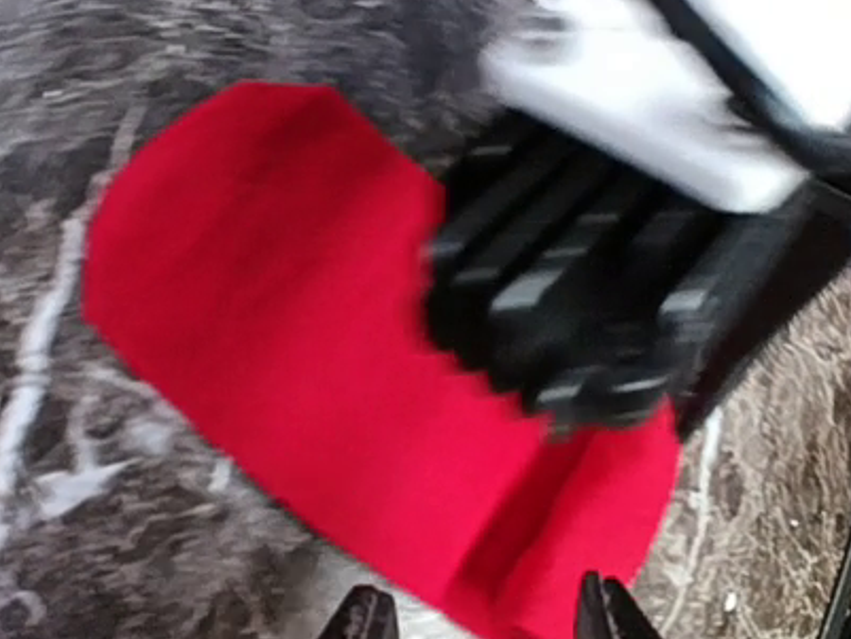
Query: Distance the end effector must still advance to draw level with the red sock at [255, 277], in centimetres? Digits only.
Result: 7.3
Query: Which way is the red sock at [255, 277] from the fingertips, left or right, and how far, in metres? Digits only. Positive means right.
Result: -0.048
